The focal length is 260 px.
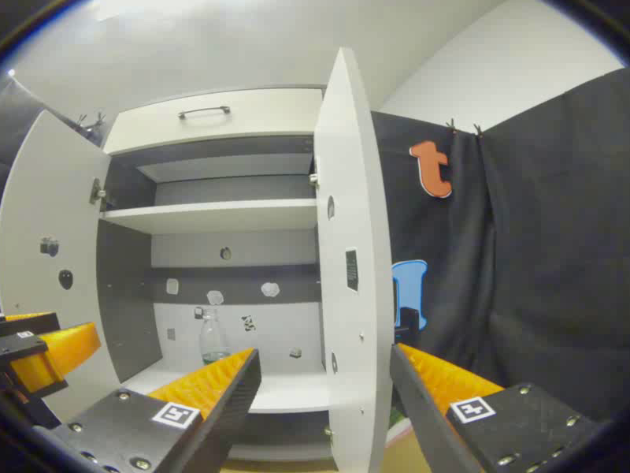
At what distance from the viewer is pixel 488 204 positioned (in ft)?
2.852

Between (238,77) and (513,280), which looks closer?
(513,280)

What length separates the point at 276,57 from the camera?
1.330 metres

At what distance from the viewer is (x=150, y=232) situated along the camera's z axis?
61.7 centimetres

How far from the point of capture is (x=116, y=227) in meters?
0.474

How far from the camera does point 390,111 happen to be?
1.899 m

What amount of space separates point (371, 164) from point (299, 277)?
1.806 ft

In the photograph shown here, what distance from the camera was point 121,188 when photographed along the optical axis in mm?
472

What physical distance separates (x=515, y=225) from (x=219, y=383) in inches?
42.19

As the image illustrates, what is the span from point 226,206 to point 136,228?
1.112 feet

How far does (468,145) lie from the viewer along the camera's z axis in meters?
0.915

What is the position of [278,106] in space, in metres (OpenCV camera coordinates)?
(-0.077, -0.305, 0.455)

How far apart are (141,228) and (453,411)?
70.7 centimetres

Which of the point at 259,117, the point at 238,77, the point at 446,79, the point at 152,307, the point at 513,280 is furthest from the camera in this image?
the point at 238,77

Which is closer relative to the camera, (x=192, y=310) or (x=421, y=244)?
(x=192, y=310)

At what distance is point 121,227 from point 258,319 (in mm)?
471

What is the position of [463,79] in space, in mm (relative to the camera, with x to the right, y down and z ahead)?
(877, -1089, 1037)

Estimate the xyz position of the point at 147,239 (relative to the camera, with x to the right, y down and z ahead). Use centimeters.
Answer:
(-48.2, 0.4, 61.1)

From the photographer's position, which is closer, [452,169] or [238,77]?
[452,169]

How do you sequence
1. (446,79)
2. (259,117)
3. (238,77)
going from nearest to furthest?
(259,117) → (446,79) → (238,77)

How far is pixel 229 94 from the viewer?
453mm

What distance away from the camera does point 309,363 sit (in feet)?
2.202

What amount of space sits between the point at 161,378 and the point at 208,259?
40.6cm
